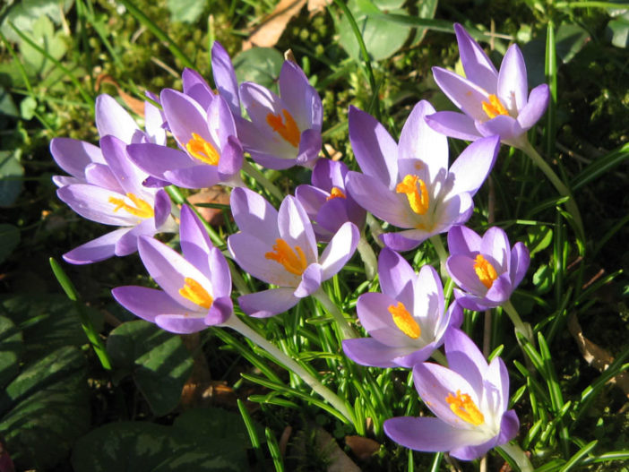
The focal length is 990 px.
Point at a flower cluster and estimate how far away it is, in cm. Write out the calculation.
Position in the image: (326, 222)
Edge pixels: (54, 140), (512, 287)
Apparent size = √((512 - 54)² + (287 - 140)²) = 481 px
Physical size ≈ 14.6 cm
Depth = focal length · physical size / apparent size = 990 · 14.6 / 481 = 30.0 cm
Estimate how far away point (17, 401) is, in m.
0.352
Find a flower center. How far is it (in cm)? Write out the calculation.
Position in the image: (132, 210)
Edge pixels: (108, 199), (154, 212)
Apparent size = √((154 - 108)² + (212 - 199)²) = 48 px
Physical size ≈ 1.6 cm
Depth = focal length · physical size / apparent size = 990 · 1.6 / 48 = 33.0 cm
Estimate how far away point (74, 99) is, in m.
0.514
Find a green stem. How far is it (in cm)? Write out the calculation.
Position in the image: (291, 366)
Edge pixels: (229, 318), (353, 416)
Apparent size = √((353 - 229)² + (416 - 318)²) = 158 px
Physical size ≈ 5.0 cm
Depth = focal length · physical size / apparent size = 990 · 5.0 / 158 = 31.3 cm
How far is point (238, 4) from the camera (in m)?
0.539
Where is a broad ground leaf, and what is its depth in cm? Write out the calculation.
Position in the image: (150, 362)
Edge pixels: (121, 324), (178, 401)
Apparent size = √((178 - 121)² + (401 - 324)²) = 96 px
Physical size ≈ 3.5 cm
Depth = focal length · physical size / apparent size = 990 · 3.5 / 96 = 36.1 cm
